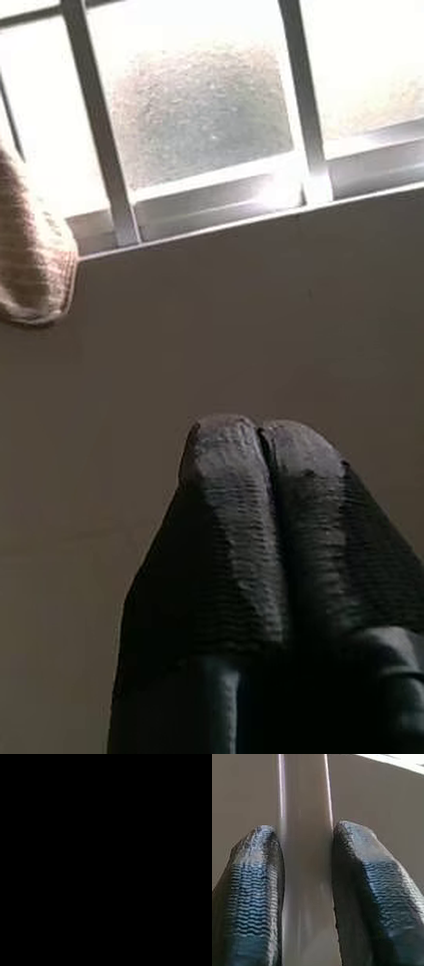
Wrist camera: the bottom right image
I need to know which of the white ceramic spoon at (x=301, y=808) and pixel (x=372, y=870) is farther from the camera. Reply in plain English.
Seen from the camera, of the white ceramic spoon at (x=301, y=808) and pixel (x=372, y=870) the further one is the white ceramic spoon at (x=301, y=808).
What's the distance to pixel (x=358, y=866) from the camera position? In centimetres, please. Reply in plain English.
The range from the camera to pixel (x=358, y=866) is 8 centimeters.
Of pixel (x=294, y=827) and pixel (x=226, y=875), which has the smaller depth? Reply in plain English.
Measured from the camera, the closer of pixel (x=294, y=827) and pixel (x=226, y=875) is pixel (x=226, y=875).
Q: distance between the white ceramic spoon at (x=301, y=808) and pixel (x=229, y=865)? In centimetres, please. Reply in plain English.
From the white ceramic spoon at (x=301, y=808) to pixel (x=229, y=865) it is 3 centimeters.
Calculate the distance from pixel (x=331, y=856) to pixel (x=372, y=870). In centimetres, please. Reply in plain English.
The Euclidean distance from pixel (x=331, y=856) to pixel (x=372, y=870) measures 3 centimeters.
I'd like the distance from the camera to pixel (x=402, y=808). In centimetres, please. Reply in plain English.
The depth at pixel (x=402, y=808) is 46 centimeters.
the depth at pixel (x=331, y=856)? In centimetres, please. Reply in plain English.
Relative to the camera, pixel (x=331, y=856) sits at a depth of 10 centimeters.
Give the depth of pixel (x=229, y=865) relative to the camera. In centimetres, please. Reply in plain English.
The distance between the lens and pixel (x=229, y=865) is 8 centimeters.
